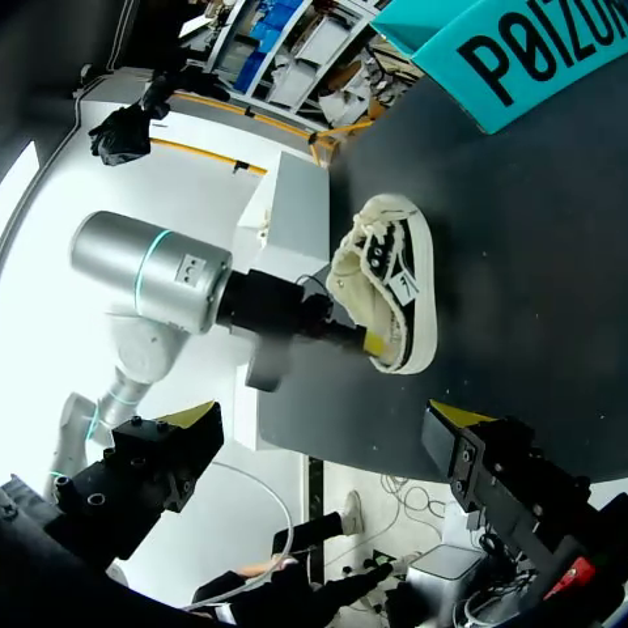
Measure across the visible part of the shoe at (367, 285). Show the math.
Real span ≈ 13.2 cm
Endpoints: (327, 288), (432, 282)
Apparent span = √((432 - 327)² + (288 - 282)²) = 105 px
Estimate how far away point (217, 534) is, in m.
1.229
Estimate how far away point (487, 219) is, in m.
0.267
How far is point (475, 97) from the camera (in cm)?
21.4
